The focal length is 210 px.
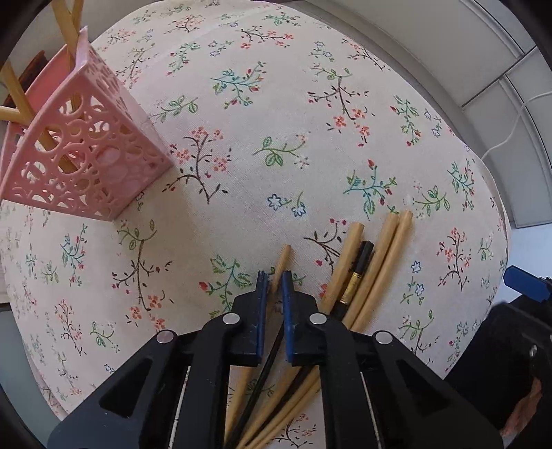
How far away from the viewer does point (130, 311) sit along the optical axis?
11.7cm

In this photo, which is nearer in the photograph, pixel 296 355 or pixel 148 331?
pixel 296 355

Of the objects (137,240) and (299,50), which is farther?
(299,50)

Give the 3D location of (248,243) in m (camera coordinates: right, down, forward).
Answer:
(-0.016, 0.011, 0.127)

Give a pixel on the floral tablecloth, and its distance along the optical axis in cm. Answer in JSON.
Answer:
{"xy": [276, 138], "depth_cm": 13.5}

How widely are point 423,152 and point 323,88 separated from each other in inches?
3.90

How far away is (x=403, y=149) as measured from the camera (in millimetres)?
139

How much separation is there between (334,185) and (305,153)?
0.029 metres

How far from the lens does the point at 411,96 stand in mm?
147

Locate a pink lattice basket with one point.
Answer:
(86,162)

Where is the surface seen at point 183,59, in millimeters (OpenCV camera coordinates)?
(-89, -159, 142)

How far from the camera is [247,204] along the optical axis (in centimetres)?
12.9

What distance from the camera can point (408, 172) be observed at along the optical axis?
13.7 cm

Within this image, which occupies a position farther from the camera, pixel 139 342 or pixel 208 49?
pixel 208 49

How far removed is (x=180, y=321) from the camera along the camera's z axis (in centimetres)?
11.9

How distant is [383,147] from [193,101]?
0.150m

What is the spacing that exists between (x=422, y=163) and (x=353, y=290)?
0.117 m

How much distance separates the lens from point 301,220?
12.9 cm

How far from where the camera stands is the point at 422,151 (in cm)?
14.0
